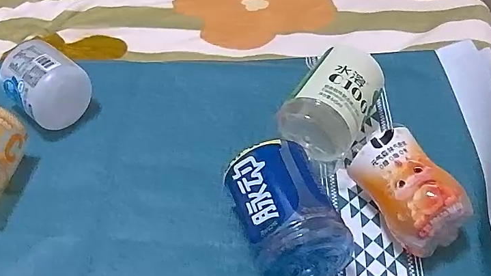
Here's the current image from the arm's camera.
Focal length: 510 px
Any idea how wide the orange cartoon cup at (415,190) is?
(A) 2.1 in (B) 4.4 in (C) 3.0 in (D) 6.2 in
A
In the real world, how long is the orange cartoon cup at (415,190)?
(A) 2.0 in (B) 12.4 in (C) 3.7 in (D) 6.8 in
C
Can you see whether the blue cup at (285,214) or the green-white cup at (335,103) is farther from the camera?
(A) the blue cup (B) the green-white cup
B
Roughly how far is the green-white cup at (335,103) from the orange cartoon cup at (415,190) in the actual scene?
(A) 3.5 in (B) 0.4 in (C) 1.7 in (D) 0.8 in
A
